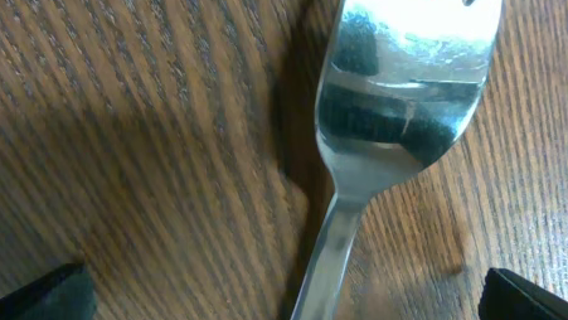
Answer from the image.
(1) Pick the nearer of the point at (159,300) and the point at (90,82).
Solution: the point at (90,82)
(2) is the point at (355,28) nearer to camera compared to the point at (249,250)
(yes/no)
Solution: yes
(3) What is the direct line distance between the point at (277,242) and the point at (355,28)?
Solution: 5.4 cm
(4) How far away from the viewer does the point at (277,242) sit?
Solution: 9.6 cm
